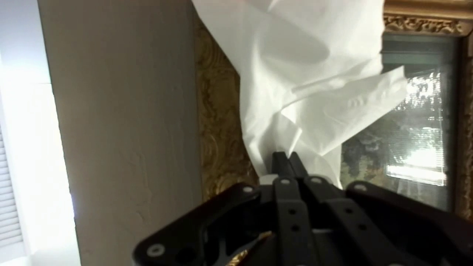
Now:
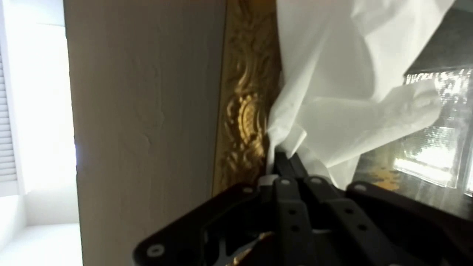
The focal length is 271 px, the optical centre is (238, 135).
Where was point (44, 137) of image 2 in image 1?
[46, 194]
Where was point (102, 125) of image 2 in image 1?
[99, 212]
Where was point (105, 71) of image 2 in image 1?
[97, 166]
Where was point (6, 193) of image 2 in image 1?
[12, 256]
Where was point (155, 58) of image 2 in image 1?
[139, 149]
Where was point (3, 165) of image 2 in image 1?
[8, 227]
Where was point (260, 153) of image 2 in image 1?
hidden
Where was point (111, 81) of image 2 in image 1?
[103, 174]
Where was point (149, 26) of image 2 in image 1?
[130, 124]
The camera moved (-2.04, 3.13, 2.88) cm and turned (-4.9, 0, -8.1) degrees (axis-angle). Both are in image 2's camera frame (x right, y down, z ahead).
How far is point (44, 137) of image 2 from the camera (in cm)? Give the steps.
In image 1: (46, 194)
Lens distortion: small
With the camera's turn undone = (46, 194) rotated by (4.9, 0, 8.1) degrees = (43, 143)
Parallax in y = 143 - 137 = 6 px, too small to triangulate
Depth by eye ~ 161.9 cm
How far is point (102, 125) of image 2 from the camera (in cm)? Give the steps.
In image 1: (99, 212)
Lens distortion: small
With the camera's turn undone = (99, 212) rotated by (4.9, 0, 8.1) degrees = (94, 168)
Parallax in y = 168 - 125 = 43 px
Pixels from centre = 168 - 135 = 33 px
Depth = (focal length * move down - pixels from centre * move ahead) / parallax = (271 * 3.13 - 33 * 2.88) / 43 = (848.23 - 95.04) / 43 = 753.19 / 43 = 17.5 cm
